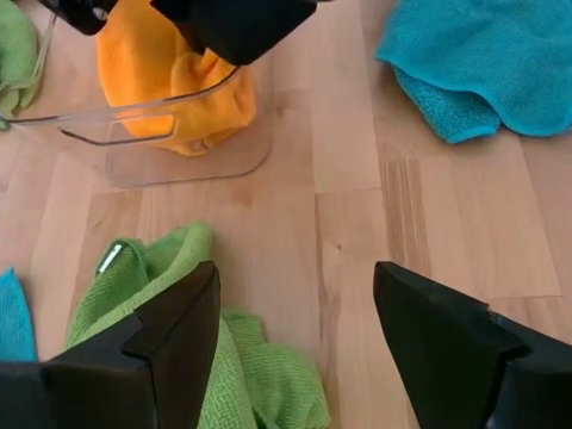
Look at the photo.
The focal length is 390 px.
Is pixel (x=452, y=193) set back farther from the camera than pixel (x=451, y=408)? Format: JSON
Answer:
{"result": true}
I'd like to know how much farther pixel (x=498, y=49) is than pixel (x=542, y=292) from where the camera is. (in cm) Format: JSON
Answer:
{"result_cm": 4.2}
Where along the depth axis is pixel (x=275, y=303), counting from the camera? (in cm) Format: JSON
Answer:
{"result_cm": 25.7}
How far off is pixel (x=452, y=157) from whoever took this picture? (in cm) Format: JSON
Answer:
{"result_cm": 27.9}
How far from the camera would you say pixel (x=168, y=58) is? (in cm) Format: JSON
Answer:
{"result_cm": 28.8}
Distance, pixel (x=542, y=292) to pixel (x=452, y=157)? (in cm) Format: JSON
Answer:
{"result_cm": 10.2}
